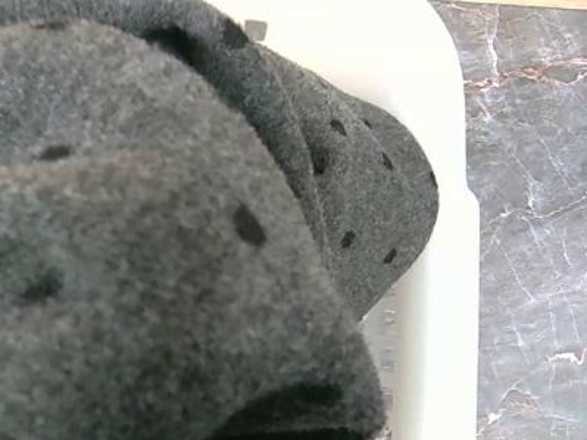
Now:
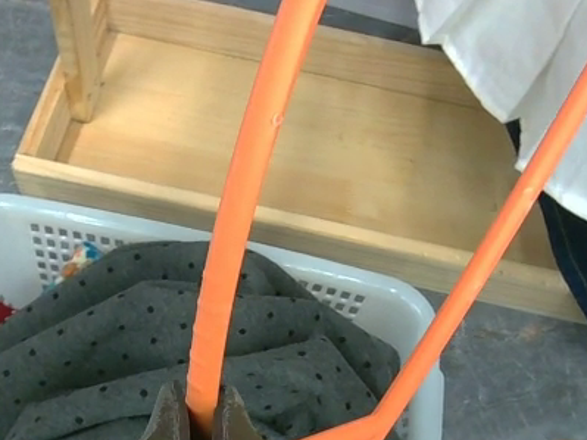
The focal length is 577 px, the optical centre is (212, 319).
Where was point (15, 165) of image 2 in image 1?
out of view
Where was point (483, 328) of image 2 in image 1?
[534, 62]
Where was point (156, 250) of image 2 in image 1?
out of view
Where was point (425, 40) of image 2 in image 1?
out of view
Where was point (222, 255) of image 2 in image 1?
moved
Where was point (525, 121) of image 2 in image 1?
out of view
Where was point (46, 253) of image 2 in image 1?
out of view
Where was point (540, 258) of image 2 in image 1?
out of view
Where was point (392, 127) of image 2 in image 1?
out of view
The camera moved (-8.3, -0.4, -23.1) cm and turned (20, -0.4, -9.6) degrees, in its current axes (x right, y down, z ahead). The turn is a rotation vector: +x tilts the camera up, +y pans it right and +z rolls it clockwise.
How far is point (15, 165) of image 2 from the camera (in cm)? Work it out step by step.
Same point in image 1: out of view, so can't triangulate
Depth ~ 47.9 cm
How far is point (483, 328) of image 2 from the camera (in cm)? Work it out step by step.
Same point in image 1: (534, 62)
Lens distortion: small
Without the rotation = (534, 62) rotated by (-20, 0.4, 9.6) degrees = (536, 329)
Disparity in x = 536 - 483 = 53 px
Pixels from centre = 536 - 212 = 324 px
Depth = (focal length * move right - pixels from centre * move ahead) / disparity = (577 * (-8.3) - 324 * (-23.1)) / 53 = (-4789.1 - (-7484.4)) / 53 = 2695.3 / 53 = 50.9 cm
